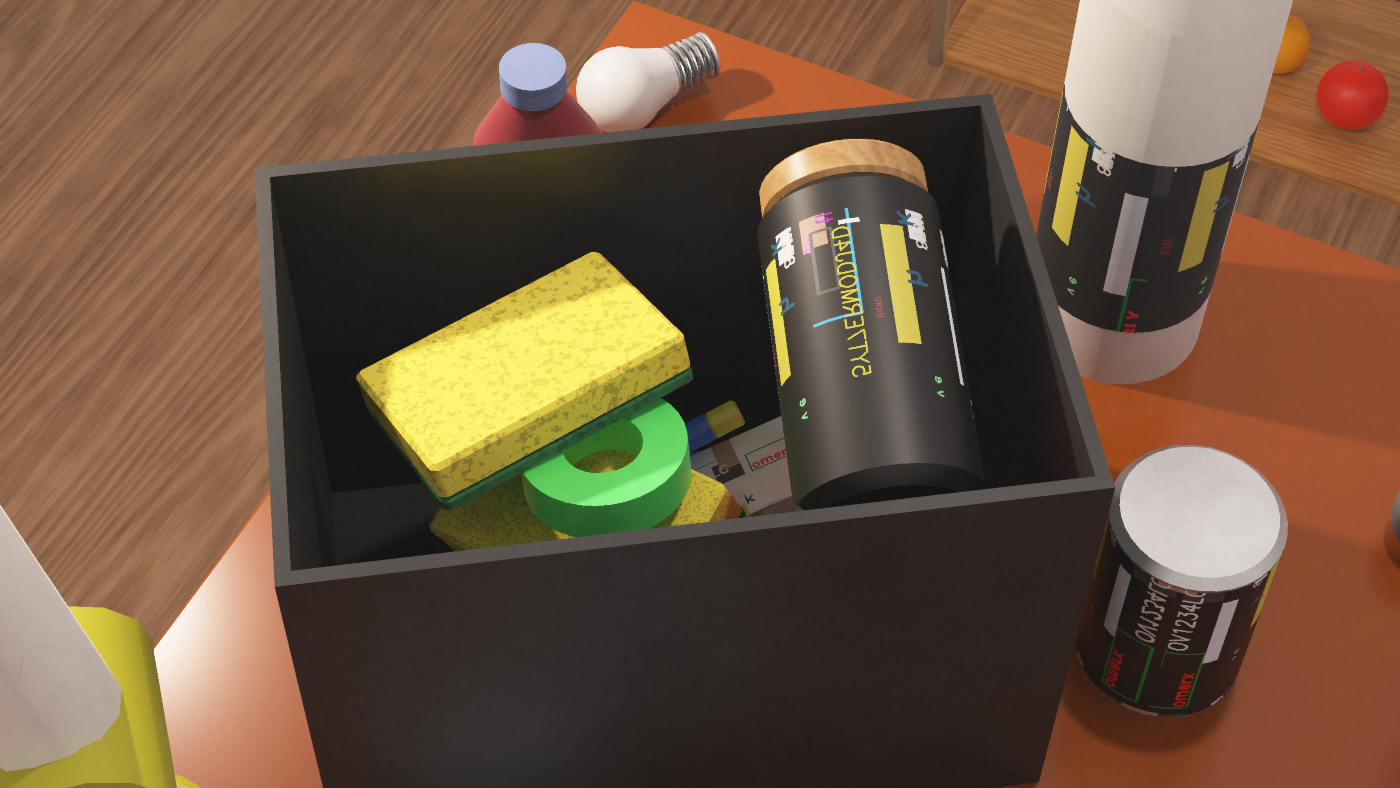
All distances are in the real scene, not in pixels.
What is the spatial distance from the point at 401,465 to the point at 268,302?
0.705 feet

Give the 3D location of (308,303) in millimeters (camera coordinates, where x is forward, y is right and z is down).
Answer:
(999, -166, -38)

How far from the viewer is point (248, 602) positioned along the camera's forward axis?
1.074 metres

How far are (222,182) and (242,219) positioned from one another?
0.059 m

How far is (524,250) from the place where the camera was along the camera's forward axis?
993mm

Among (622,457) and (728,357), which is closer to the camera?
(622,457)

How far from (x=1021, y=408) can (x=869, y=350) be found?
0.353 feet

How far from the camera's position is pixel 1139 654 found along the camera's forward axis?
1006 mm

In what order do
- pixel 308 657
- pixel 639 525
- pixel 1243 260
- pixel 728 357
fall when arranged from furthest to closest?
pixel 1243 260 > pixel 728 357 > pixel 639 525 > pixel 308 657

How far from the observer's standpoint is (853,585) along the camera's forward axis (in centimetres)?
87.4

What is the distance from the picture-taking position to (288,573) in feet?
2.696

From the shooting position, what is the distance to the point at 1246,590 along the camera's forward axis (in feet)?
3.161

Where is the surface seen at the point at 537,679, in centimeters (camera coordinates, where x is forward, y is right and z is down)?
(89.3, -6.1, 10.8)

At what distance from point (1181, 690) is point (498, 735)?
0.303 m

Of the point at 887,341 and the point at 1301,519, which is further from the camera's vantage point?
the point at 1301,519

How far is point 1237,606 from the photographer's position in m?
0.972

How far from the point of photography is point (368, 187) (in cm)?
94.9
